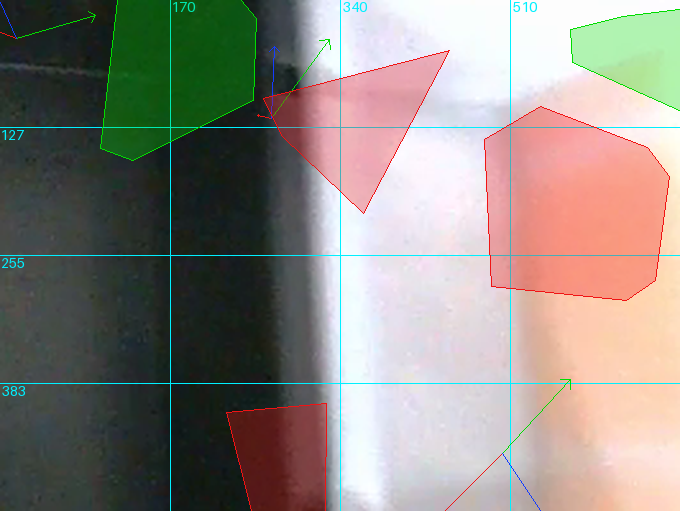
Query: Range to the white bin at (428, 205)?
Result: Around 312 millimeters.
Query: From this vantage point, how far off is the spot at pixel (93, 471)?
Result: Around 255 millimeters.
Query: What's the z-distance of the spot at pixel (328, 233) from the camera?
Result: Around 210 millimeters.
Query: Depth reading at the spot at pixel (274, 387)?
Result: Around 206 millimeters.
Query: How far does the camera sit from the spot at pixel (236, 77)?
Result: Around 224 millimeters.
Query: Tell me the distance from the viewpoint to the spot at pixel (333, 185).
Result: Around 212 millimeters.
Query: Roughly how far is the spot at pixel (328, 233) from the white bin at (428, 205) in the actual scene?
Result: Around 107 millimeters.
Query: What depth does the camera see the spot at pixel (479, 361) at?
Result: Around 313 millimeters.
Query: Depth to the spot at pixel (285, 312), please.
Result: Around 205 millimeters.
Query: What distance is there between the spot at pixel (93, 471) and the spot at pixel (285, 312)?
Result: Around 84 millimeters.
